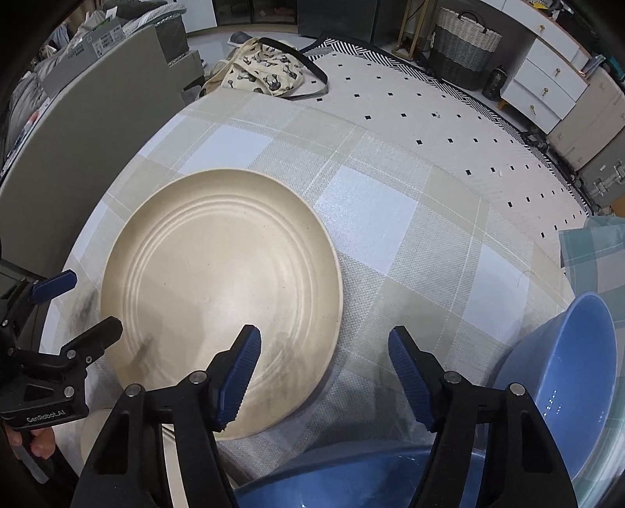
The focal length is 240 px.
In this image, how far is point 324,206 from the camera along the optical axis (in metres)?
0.191

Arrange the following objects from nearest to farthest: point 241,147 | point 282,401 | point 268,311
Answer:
point 282,401
point 268,311
point 241,147

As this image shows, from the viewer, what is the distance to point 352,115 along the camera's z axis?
69.6 centimetres

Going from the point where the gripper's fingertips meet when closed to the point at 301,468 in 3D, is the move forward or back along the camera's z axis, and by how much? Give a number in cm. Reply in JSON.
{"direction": "back", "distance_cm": 6.7}

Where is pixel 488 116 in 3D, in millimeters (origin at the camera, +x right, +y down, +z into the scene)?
(813, -763, 786)

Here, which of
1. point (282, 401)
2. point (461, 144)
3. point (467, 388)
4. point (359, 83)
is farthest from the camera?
point (359, 83)

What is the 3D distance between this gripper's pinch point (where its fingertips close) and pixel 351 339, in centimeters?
4.1

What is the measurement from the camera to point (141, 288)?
166mm

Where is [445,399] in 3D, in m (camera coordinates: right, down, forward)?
(0.040, 0.042, 0.062)

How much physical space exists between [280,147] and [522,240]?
273 mm

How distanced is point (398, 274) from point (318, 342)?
0.265 feet

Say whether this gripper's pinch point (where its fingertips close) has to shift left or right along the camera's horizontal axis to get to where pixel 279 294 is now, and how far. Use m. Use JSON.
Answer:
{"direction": "left", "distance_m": 0.033}

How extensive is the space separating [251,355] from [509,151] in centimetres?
120.1

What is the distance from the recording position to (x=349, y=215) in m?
0.190

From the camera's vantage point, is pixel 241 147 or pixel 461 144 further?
pixel 461 144

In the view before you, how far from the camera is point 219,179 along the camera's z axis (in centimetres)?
17.2

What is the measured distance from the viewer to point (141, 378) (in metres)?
0.140

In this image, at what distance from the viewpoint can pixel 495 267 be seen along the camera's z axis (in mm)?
183

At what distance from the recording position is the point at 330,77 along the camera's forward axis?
0.769 meters

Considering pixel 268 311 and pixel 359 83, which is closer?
pixel 268 311

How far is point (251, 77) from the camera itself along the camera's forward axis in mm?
622

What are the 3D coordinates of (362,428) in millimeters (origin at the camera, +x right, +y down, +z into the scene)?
(28, 115, 146)

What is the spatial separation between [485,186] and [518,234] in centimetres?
61.6

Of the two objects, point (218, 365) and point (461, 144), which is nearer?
point (218, 365)

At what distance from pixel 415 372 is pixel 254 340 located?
7.1cm

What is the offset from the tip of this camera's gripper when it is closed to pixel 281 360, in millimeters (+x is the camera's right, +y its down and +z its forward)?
(-29, 24, 21)

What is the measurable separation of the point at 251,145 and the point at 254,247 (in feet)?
0.371
